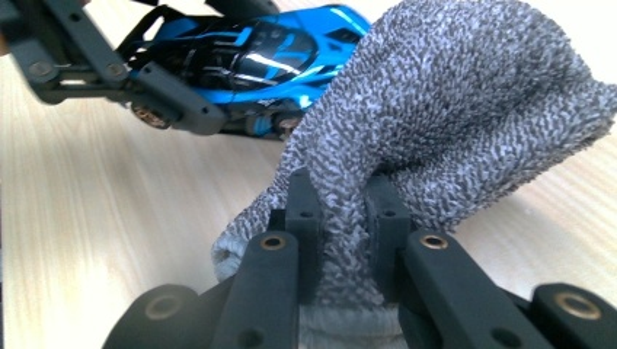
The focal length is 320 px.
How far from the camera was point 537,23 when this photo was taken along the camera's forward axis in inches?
3.29

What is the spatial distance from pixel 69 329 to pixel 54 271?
44 mm

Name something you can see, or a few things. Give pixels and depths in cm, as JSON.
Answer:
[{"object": "grey knitted sock", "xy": [453, 118], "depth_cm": 9.1}]

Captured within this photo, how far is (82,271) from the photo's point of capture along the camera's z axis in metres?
0.201

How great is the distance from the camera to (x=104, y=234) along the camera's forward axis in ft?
0.696

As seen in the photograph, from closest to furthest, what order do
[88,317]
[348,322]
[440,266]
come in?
[440,266]
[348,322]
[88,317]

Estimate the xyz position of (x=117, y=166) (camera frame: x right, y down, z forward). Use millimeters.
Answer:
(-147, -6, 242)

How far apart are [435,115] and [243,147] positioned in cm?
15.6

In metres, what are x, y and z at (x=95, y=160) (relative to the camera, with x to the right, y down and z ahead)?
(-0.170, -0.011, 0.251)

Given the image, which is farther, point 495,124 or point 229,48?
point 229,48

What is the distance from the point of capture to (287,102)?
0.125 metres

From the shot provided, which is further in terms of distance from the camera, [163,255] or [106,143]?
[106,143]

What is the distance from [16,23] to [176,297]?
4.79 inches

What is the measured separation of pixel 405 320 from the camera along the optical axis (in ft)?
0.239

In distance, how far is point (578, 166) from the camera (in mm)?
167

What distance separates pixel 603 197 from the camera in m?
0.157

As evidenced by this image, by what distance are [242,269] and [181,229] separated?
155 millimetres

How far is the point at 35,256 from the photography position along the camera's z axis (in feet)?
0.708
